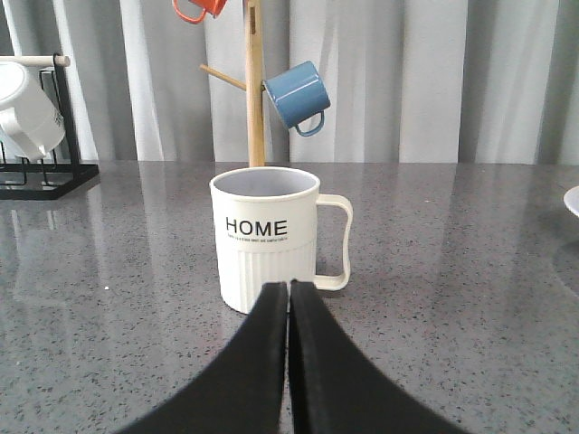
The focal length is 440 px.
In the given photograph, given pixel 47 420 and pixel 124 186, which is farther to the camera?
pixel 124 186

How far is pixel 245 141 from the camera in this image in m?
0.759

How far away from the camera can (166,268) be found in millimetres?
414

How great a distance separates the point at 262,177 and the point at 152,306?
0.137 metres

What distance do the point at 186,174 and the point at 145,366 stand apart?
438mm

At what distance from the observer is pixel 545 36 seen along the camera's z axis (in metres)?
0.659

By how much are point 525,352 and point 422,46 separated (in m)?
0.515

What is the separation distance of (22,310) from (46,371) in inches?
3.38

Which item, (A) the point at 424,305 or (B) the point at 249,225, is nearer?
(B) the point at 249,225

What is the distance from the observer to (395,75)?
0.728 m

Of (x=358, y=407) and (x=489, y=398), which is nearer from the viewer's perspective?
(x=358, y=407)

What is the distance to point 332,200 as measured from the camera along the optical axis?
330 mm

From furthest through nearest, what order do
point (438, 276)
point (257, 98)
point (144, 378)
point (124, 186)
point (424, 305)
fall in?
point (124, 186), point (257, 98), point (438, 276), point (424, 305), point (144, 378)

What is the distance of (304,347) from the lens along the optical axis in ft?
0.267

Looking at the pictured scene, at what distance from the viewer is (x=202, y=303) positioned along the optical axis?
14.12 inches

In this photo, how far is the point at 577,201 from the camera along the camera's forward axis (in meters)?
0.468

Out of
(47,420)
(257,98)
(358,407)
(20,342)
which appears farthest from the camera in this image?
(257,98)

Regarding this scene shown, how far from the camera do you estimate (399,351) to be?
303mm

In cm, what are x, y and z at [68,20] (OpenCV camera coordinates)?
(-33.9, -28.9, 69.9)

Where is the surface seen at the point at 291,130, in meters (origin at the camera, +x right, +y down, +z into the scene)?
(0.009, -0.129, 0.758)

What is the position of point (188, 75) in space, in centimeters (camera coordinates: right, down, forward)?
(-16.7, -22.3, 76.3)

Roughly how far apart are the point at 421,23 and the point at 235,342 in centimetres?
69.4

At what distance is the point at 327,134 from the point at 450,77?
0.682 feet
